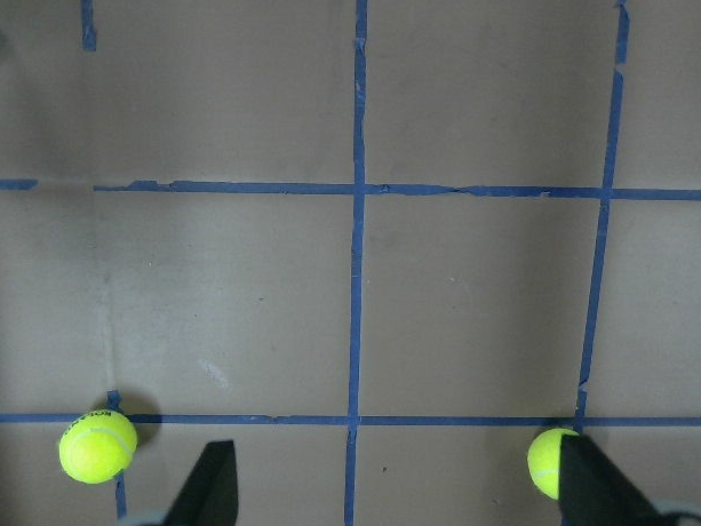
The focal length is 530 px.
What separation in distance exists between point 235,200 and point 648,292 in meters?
0.421

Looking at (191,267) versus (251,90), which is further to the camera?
(191,267)

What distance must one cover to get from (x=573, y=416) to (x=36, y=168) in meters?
0.591

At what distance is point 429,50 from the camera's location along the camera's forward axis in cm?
47.7

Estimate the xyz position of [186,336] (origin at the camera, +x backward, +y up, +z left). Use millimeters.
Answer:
(-536, -74, 164)

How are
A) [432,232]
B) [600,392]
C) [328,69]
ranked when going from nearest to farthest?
[328,69] → [432,232] → [600,392]

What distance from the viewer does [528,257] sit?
51.9cm

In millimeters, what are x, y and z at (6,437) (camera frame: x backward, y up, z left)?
(-559, -183, 361)

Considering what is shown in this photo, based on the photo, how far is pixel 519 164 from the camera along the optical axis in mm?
499

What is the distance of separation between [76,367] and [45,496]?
0.157m

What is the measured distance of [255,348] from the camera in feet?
1.766

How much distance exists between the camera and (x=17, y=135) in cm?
49.3

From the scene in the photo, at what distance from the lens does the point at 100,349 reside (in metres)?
0.538

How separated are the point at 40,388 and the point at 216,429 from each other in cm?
18.4

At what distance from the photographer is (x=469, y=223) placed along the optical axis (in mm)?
512

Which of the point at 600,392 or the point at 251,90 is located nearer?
the point at 251,90

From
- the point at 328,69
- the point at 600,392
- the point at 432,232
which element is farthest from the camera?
the point at 600,392

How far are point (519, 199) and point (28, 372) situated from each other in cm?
52.2

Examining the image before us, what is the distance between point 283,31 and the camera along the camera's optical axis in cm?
47.4

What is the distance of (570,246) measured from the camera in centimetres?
51.7

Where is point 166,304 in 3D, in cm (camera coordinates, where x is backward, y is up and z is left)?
(-52.8, -4.1, 18.3)

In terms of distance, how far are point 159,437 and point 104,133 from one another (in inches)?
12.28
